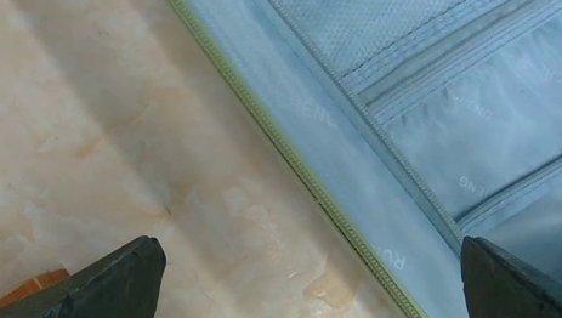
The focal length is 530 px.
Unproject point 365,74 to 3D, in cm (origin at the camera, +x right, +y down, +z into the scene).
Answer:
(5.3, -5.2, 32.6)

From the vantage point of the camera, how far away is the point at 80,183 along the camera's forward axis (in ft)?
1.023

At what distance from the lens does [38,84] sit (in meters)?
0.316

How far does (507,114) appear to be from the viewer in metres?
0.331

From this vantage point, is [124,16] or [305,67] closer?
[305,67]

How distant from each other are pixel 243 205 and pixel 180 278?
5.7 cm

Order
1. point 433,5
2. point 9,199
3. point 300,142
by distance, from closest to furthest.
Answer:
point 300,142 < point 9,199 < point 433,5

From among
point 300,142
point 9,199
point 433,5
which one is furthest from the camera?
point 433,5

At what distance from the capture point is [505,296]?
0.111 m

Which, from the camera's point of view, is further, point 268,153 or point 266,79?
point 268,153

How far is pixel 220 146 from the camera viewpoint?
32.1 cm

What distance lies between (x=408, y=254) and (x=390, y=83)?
141 mm

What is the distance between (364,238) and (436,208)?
0.138ft

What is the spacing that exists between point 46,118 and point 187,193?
92mm

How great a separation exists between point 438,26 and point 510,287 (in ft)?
0.839

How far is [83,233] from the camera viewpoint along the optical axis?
0.309 meters

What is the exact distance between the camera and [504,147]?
33.0 centimetres

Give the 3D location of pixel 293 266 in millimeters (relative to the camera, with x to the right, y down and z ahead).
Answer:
(8, 65, 317)

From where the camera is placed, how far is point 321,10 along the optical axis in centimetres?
32.7

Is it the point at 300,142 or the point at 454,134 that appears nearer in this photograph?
the point at 300,142

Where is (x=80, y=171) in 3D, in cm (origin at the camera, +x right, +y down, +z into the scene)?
(-11.7, 0.8, 31.3)

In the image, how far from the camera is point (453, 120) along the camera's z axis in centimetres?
32.9

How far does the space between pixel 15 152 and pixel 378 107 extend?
0.216 meters
